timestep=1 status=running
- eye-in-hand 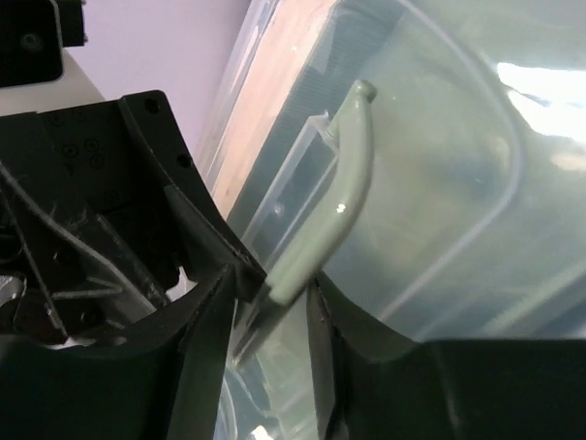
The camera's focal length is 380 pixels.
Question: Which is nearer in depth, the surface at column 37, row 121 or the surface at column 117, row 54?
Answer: surface at column 37, row 121

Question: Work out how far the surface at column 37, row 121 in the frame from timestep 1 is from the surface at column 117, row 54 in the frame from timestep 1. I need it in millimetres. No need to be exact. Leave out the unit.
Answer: 587

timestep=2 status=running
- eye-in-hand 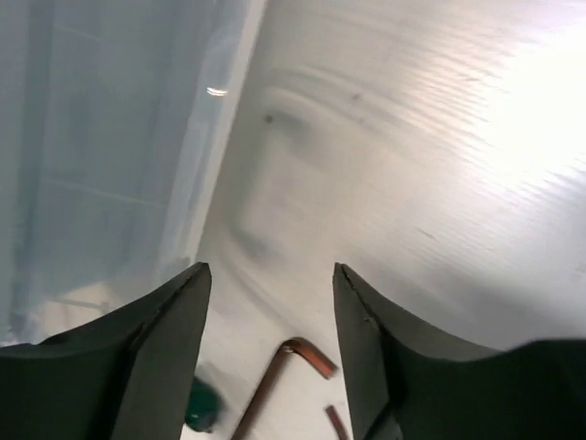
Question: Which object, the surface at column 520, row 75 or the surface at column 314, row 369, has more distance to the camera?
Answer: surface at column 314, row 369

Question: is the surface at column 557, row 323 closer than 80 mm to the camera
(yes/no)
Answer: no

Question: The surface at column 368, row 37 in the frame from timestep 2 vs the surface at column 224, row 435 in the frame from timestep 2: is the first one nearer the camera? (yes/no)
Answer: yes

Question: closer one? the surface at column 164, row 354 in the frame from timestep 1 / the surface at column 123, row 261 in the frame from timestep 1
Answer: surface at column 164, row 354 in the frame from timestep 1

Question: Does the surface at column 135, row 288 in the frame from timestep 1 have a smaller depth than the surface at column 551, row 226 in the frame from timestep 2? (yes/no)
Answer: yes

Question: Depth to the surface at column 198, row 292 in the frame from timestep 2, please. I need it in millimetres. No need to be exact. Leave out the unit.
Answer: 133

